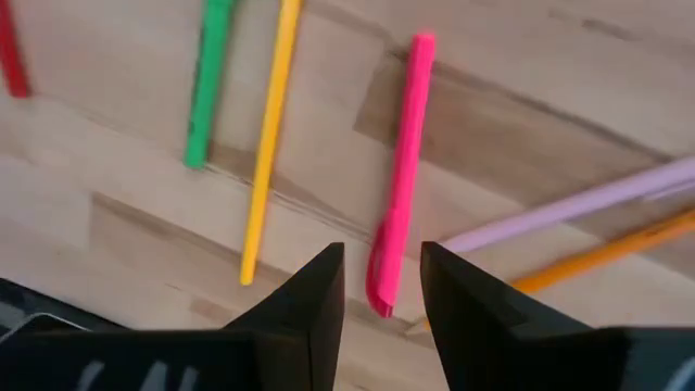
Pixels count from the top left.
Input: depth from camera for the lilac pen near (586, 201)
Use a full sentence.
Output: From the lens, the lilac pen near (586, 201) is about 15.5 cm away.
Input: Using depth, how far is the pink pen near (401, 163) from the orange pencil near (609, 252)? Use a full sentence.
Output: In the real scene, the pink pen near (401, 163) and the orange pencil near (609, 252) are separated by 10.7 cm, point to point.
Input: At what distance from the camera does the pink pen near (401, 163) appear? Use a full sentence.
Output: The pink pen near (401, 163) is at a depth of 15.9 cm.
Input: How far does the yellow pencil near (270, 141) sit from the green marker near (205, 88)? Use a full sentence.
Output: The actual distance between the green marker near (205, 88) and the yellow pencil near (270, 141) is close to 3.5 cm.
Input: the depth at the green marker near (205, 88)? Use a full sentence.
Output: The estimated depth of the green marker near (205, 88) from the camera is 15.3 cm.
